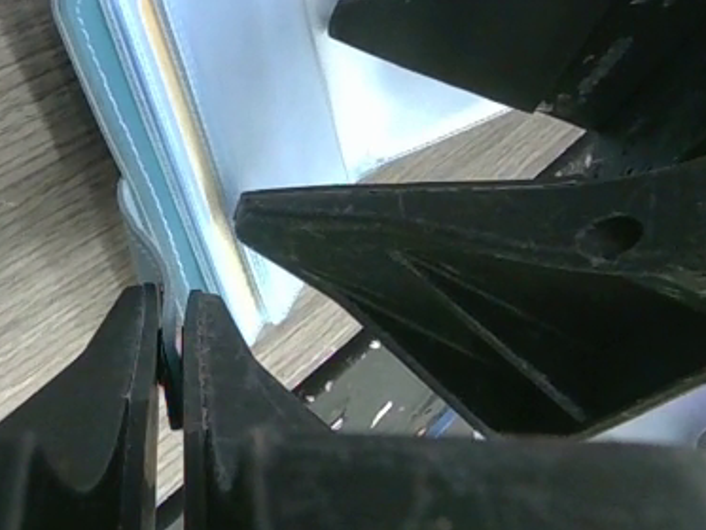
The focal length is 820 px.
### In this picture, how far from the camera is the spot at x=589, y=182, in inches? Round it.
6 inches.

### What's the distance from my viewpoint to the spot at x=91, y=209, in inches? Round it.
7 inches.

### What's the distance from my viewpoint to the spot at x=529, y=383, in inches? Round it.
7 inches.

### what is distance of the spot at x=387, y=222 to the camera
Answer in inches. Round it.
6 inches.

